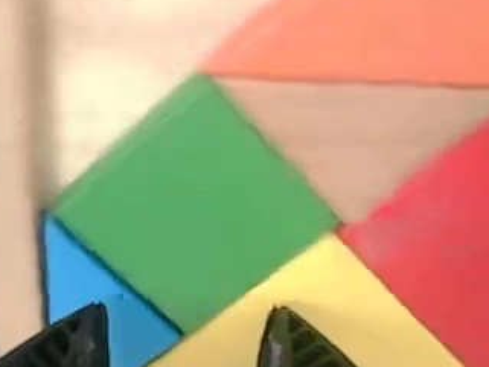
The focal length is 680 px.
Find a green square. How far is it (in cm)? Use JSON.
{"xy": [194, 206], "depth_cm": 11.9}
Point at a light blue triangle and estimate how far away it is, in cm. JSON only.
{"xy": [78, 277], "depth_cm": 12.7}
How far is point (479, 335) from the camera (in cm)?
12.8
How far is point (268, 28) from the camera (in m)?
0.10
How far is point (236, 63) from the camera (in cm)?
10.7
